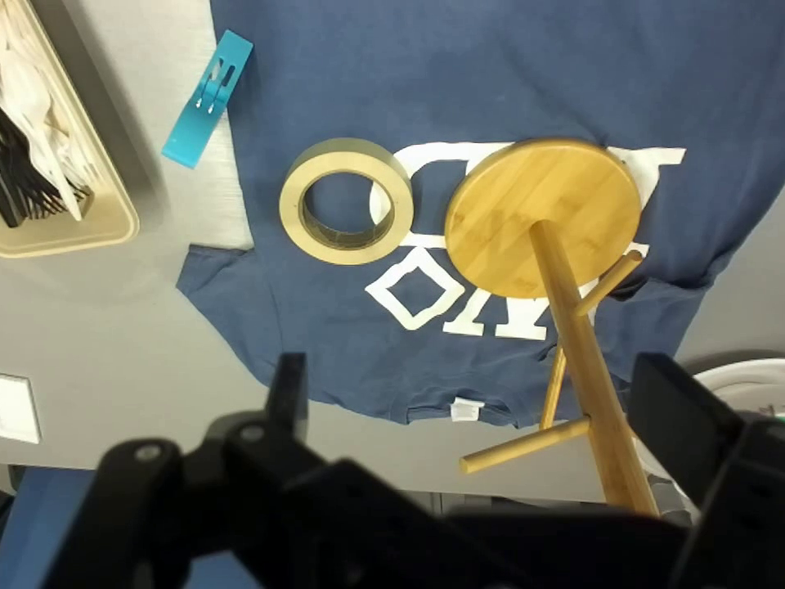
Input: Sorting the blue clip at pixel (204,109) and the tape by pixel x in ascending order, which comes first, the blue clip or the tape?
Output: The blue clip
Input: Suppose the blue clip and the tape trade spots. Would the blue clip then be the one farther left in the image?
Output: No
